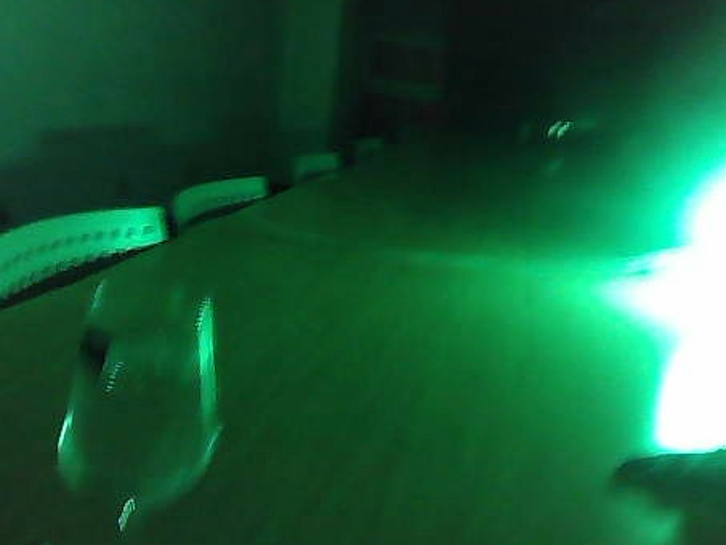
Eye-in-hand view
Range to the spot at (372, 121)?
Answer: 18.9 feet
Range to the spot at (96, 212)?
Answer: 4.3 feet
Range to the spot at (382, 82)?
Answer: 18.6 feet
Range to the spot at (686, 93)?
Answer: 14.3 feet
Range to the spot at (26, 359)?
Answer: 2.8 feet
